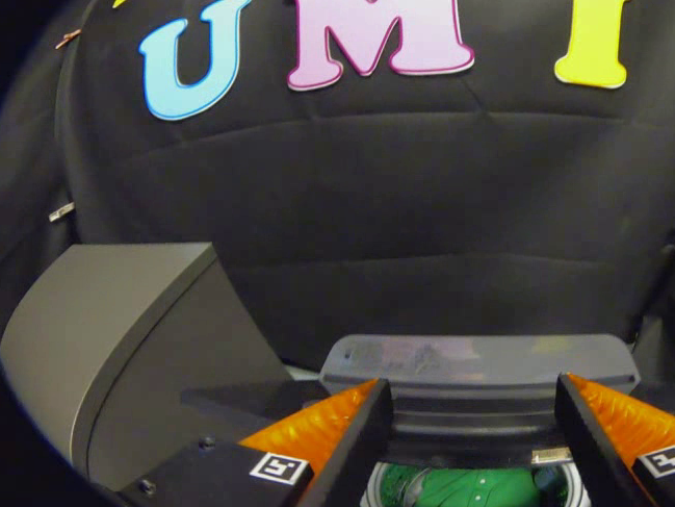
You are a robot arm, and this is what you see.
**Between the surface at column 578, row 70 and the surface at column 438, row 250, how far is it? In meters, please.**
Around 0.459 m, point to point.

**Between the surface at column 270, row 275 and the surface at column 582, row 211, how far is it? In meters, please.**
Around 0.684 m, point to point.

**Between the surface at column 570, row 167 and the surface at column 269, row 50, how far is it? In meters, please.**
Around 0.603 m, point to point.

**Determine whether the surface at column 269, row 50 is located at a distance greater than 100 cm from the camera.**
No

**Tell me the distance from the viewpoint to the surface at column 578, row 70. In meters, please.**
The surface at column 578, row 70 sits about 0.358 m away.

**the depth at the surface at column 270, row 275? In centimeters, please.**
I'd estimate 80.1 cm.

